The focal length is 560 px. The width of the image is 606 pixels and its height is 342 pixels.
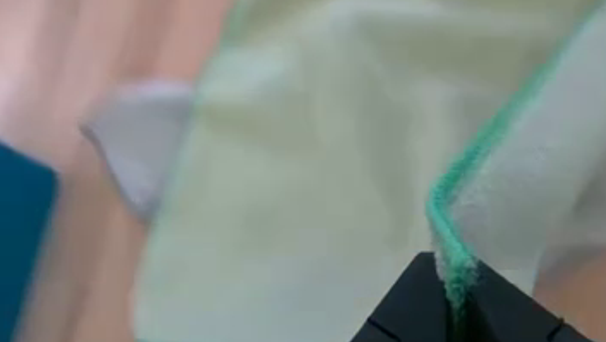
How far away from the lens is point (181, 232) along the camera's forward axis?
39.4 centimetres

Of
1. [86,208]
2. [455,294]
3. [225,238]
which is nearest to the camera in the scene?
[455,294]

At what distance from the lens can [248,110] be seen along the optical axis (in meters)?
0.397

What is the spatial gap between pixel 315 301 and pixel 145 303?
0.128 meters

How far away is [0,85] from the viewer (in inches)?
20.42

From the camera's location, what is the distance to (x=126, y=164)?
0.428 meters

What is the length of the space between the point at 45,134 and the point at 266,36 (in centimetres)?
20.3

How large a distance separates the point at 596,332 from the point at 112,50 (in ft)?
1.336

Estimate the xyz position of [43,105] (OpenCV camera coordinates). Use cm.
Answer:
(-20.8, -5.3, 48.9)

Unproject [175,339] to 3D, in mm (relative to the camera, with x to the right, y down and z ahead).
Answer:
(-81, 109, 373)

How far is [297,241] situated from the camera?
350 millimetres

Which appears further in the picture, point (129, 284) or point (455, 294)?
point (129, 284)

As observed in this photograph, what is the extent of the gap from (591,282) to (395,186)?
0.120 metres

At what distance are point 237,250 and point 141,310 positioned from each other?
0.267ft

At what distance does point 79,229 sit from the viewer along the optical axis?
435 millimetres

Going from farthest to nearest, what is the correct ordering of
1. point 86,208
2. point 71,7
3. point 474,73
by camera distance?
1. point 71,7
2. point 86,208
3. point 474,73

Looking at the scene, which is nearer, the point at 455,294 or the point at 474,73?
the point at 455,294

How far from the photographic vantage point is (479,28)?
0.340 m

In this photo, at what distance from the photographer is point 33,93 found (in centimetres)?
49.8

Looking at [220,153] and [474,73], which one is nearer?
[474,73]

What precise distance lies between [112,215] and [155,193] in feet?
0.133

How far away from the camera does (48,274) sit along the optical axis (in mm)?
436

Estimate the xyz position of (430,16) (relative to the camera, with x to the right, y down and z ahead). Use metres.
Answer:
(0.083, -0.101, 0.356)
